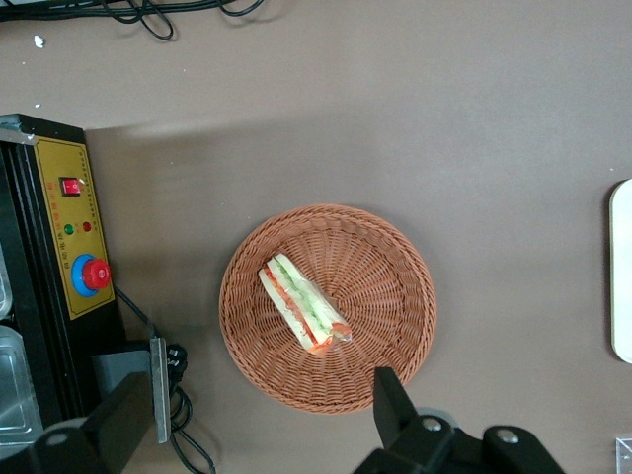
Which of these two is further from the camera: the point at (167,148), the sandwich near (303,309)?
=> The point at (167,148)
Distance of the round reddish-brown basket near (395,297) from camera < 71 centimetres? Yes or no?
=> Yes
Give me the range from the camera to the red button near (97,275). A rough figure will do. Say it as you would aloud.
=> Fifty-three centimetres
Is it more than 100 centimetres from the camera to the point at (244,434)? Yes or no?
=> No
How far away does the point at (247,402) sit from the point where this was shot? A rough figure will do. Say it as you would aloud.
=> Sixty centimetres
